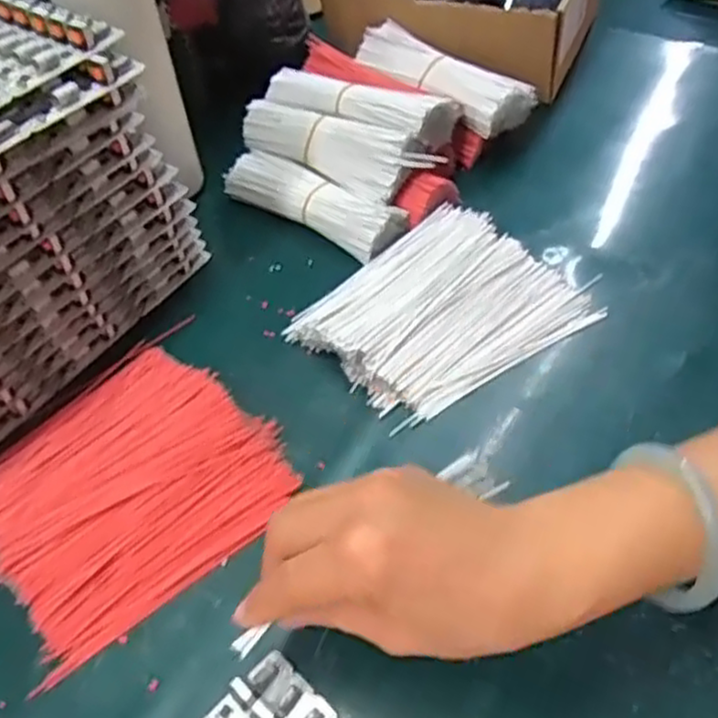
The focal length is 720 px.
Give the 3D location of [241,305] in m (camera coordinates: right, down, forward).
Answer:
(-0.082, -0.037, 0.504)

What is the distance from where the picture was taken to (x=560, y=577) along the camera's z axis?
0.906ft

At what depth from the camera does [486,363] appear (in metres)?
0.45

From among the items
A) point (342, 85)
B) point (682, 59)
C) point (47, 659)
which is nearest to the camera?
point (47, 659)

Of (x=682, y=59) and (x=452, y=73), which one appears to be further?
(x=682, y=59)

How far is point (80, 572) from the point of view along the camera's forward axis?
36.9 cm

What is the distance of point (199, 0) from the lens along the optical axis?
1.841ft

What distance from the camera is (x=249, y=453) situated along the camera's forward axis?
0.41 metres

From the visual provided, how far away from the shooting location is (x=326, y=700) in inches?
13.11

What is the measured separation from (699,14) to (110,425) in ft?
2.16

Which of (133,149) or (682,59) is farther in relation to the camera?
(682,59)

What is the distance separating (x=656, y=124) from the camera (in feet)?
1.91

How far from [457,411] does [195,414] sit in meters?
0.15

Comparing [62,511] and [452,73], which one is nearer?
[62,511]

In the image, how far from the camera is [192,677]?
1.143 feet

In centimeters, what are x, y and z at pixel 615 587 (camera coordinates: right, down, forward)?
(9.9, 8.8, 27.9)

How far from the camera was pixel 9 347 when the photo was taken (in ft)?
1.38

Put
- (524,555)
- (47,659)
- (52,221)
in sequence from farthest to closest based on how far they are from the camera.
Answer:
(52,221), (47,659), (524,555)

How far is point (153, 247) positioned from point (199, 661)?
0.864 ft

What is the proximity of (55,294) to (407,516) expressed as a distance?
10.62 inches

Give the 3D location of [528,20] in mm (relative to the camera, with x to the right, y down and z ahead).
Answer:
(131, -263, 561)

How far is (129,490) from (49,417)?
0.10 meters

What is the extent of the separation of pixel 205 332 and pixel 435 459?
179mm
